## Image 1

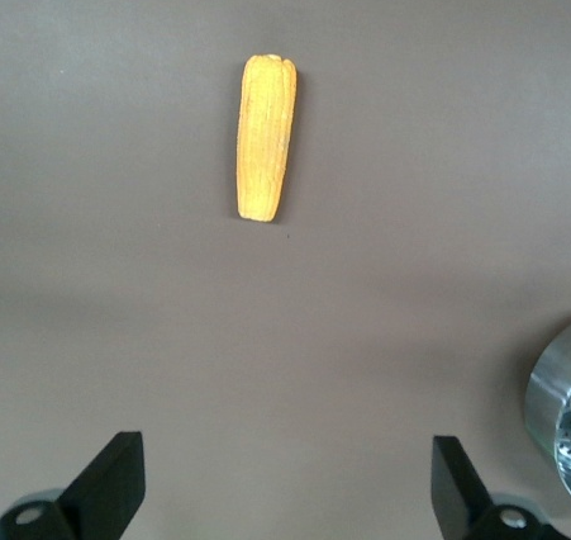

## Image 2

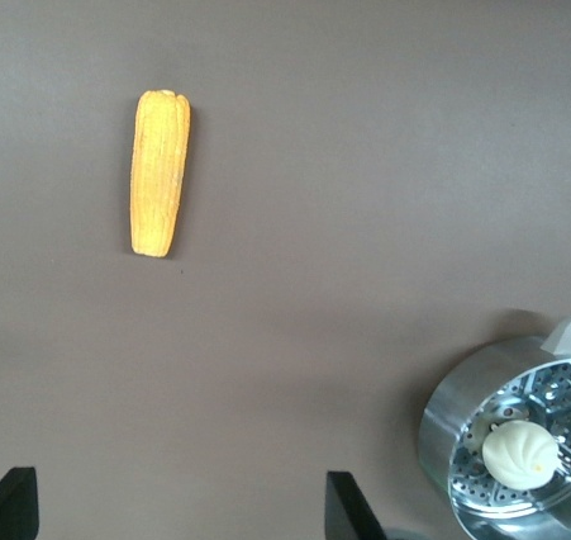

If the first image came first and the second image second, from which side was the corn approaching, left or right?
right
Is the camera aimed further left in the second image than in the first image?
no
